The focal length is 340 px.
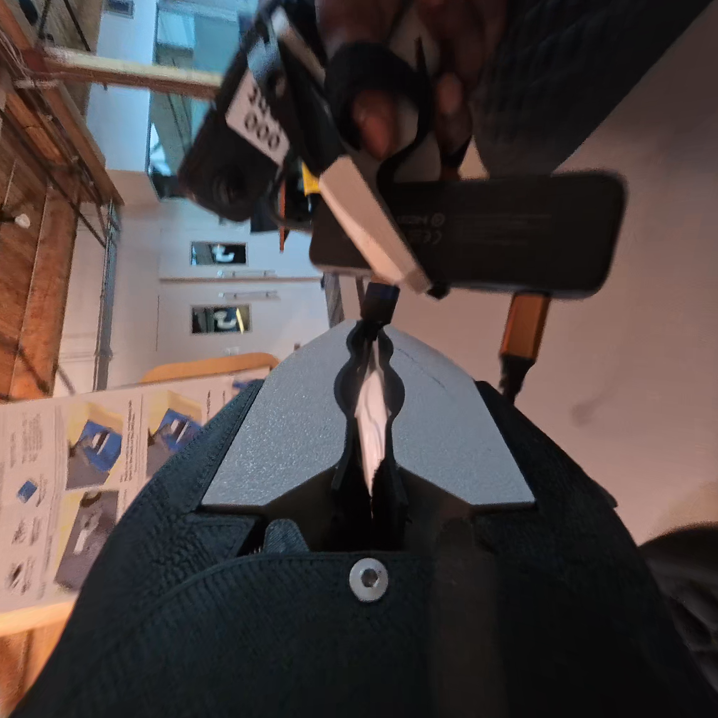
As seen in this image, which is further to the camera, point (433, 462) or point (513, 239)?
point (513, 239)

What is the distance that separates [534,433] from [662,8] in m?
0.17

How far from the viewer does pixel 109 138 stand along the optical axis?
4.74 meters

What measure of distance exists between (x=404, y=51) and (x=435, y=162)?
4.1cm

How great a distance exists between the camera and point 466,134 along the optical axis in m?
0.14

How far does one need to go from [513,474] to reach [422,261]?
0.271 feet

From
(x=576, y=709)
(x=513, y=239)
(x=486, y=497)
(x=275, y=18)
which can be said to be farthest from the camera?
(x=275, y=18)

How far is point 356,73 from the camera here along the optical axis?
110mm

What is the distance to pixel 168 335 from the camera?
4768mm

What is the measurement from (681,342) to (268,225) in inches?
126.48

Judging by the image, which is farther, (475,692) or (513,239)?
(513,239)

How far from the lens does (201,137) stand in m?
0.18

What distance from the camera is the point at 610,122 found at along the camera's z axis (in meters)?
0.15

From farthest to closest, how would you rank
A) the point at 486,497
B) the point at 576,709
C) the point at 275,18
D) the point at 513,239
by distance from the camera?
the point at 275,18 → the point at 513,239 → the point at 486,497 → the point at 576,709

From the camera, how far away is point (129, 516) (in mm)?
65

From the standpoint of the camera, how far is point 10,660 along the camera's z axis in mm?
3014

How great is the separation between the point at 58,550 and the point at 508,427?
25.77 inches

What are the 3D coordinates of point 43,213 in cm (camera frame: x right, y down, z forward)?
(-383.4, -180.3, 422.8)

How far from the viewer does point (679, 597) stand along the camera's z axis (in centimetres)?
12.0

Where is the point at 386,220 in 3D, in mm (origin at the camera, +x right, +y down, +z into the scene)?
(10, -49, 115)

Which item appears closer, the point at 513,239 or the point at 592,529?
the point at 592,529

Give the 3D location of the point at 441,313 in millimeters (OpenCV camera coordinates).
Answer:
(81, -46, 320)

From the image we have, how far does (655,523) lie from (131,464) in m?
0.60
